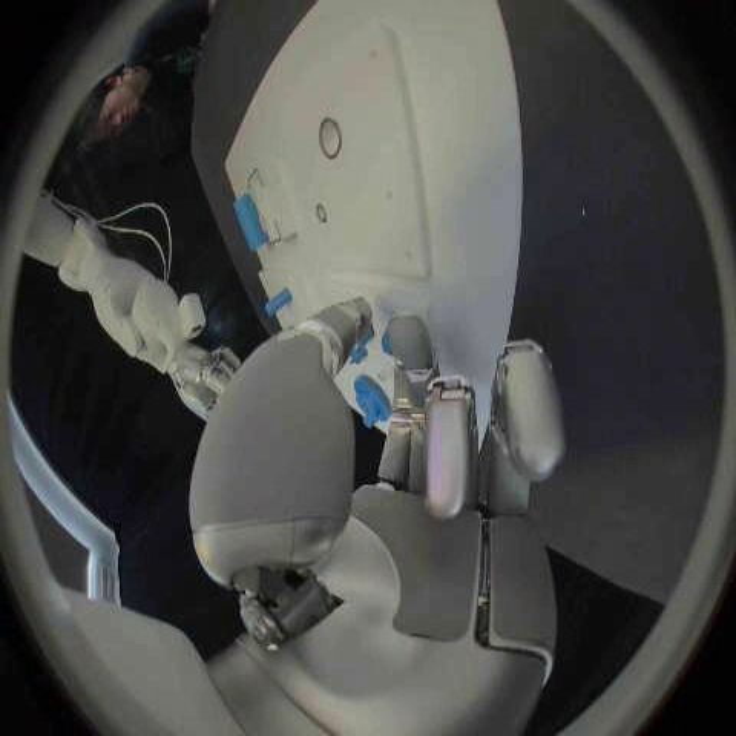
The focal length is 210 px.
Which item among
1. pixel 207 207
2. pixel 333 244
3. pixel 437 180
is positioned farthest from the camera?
pixel 207 207

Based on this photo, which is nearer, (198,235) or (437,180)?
(437,180)

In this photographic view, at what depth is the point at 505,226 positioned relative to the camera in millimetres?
75

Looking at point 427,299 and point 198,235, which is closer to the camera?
point 427,299

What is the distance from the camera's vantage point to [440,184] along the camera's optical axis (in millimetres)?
84

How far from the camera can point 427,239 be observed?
0.345 feet

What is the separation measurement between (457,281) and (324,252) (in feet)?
0.393

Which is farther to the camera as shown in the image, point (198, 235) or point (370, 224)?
point (198, 235)

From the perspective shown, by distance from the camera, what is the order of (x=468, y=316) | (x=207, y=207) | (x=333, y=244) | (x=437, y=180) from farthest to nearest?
1. (x=207, y=207)
2. (x=333, y=244)
3. (x=468, y=316)
4. (x=437, y=180)

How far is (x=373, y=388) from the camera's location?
0.243 m

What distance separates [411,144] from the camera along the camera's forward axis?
0.256 ft

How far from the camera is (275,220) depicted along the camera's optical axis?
17.8 cm

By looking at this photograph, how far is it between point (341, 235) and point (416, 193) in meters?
0.071

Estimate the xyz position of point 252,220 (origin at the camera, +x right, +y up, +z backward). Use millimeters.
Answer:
(-147, 148, -213)

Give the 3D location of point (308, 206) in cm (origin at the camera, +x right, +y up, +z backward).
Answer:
(-5.1, 11.0, -15.3)

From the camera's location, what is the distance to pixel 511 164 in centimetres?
5.8

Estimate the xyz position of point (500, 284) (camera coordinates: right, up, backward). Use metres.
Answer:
(0.068, 0.034, -0.091)

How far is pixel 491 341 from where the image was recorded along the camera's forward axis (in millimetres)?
112

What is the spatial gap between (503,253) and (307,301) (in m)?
0.225

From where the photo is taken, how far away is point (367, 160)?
0.095 m

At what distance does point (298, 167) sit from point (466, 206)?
5.33 inches

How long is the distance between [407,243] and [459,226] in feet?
0.103
